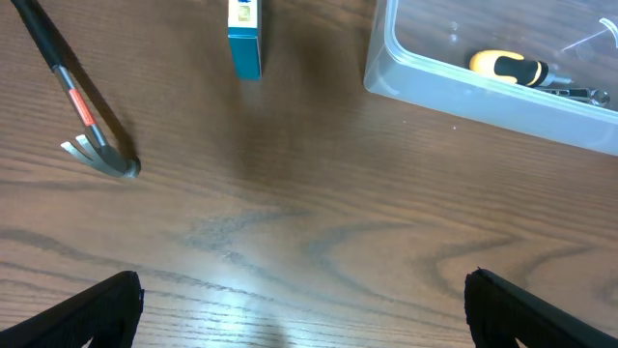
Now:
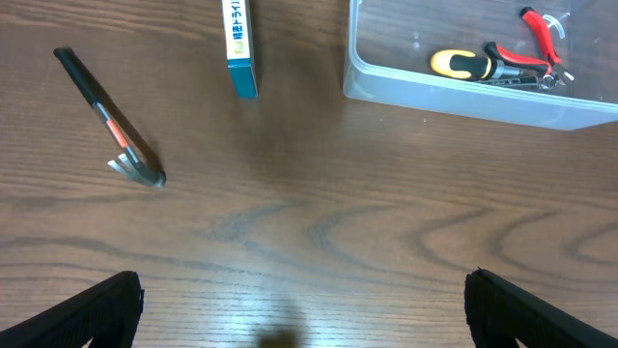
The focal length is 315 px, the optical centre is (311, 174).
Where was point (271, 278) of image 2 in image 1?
[258, 299]
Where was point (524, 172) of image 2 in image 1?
[561, 199]
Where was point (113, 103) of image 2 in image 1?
[82, 69]
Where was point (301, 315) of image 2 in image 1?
[290, 346]
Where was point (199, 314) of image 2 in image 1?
[167, 336]
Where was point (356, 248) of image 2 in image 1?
[361, 272]
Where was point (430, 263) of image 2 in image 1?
[444, 295]
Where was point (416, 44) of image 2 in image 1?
[453, 37]
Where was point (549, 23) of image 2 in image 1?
[605, 28]
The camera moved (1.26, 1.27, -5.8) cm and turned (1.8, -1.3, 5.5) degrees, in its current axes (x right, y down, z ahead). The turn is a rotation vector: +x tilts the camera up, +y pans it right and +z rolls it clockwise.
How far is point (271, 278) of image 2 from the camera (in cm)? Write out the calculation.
Match in image 1: (258, 299)
Lens distortion: small
Without the rotation = (258, 299) rotated by (-1.8, 1.3, -5.5) degrees = (277, 314)
Disparity in y = 314 - 278 = 36 px
Pixels from centre = 314 - 174 = 140 px
Depth = (focal length × move down - pixels from centre × move ahead) / disparity = (315 × 1.27 - 140 × (-5.8)) / 36 = (400.05 - (-812)) / 36 = 1212.05 / 36 = 33.7 cm
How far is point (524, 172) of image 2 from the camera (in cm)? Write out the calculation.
Match in image 1: (561, 199)
Lens distortion: small
Without the rotation = (561, 199) rotated by (-1.8, 1.3, -5.5) degrees = (575, 185)
Disparity in x = 575 - 524 = 51 px
Pixels from centre = 575 - 311 = 264 px
Depth = (focal length × move right - pixels from centre × move ahead) / disparity = (315 × 1.26 - 264 × (-5.8)) / 51 = (396.9 - (-1531.2)) / 51 = 1928.1 / 51 = 37.8 cm
